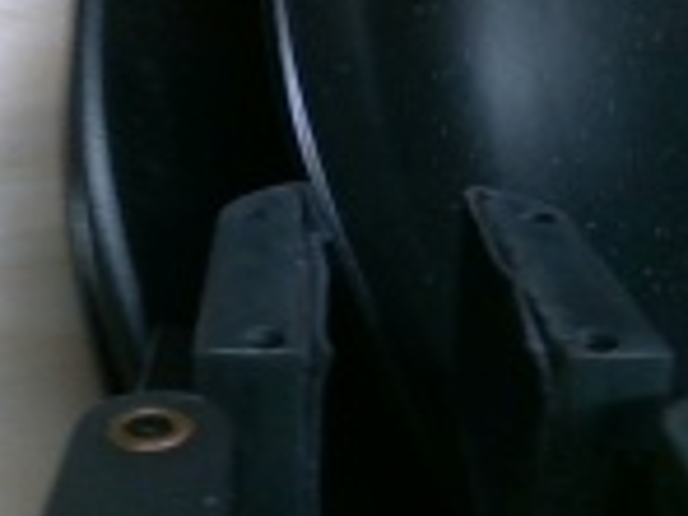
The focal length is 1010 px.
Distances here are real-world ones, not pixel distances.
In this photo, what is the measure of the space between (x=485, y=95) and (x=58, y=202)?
0.068m

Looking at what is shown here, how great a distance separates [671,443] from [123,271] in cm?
5.0

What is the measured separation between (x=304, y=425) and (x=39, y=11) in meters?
0.104

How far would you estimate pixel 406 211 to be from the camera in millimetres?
126

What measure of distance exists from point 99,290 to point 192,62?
0.034m

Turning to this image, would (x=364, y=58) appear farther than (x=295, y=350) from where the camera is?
Yes

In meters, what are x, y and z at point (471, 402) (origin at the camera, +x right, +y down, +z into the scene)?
(0.012, 0.014, 0.098)

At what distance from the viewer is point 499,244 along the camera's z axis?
9.6 cm

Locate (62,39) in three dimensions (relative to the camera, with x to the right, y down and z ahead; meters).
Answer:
(-0.045, -0.035, 0.157)

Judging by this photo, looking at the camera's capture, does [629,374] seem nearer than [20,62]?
Yes

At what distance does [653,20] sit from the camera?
18.5 cm

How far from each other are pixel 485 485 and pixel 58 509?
4.3 centimetres

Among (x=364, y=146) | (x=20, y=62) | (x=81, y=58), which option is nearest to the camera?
(x=81, y=58)

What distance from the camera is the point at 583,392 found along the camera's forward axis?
7.7 centimetres

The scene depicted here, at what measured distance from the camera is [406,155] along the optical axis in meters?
0.135

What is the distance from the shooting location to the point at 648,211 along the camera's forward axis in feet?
0.561

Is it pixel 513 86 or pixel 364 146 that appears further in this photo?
pixel 513 86

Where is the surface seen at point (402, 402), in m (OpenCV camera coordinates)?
(0.006, 0.014, 0.099)

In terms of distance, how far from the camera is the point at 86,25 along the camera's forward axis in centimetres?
10.1

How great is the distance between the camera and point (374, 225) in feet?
0.379

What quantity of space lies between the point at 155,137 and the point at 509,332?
42mm

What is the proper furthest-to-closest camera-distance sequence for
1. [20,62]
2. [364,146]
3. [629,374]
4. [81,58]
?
[20,62] > [364,146] > [81,58] > [629,374]

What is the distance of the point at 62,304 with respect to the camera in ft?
0.463
